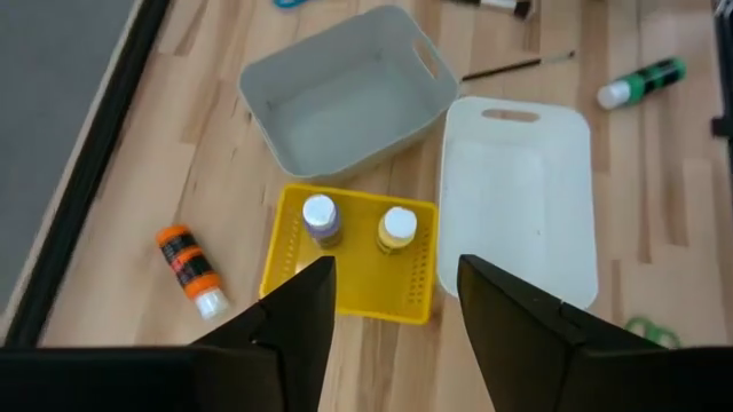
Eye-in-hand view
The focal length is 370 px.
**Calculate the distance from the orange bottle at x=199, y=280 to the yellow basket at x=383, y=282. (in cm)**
It comes to 18.3 centimetres.

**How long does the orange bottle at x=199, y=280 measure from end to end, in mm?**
103 millimetres end to end.

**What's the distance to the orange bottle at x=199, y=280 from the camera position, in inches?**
The camera is 14.2 inches from the orange bottle at x=199, y=280.

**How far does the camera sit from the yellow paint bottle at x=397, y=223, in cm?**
Roughly 30.8 centimetres.

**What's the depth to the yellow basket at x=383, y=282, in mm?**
Maybe 392 millimetres.

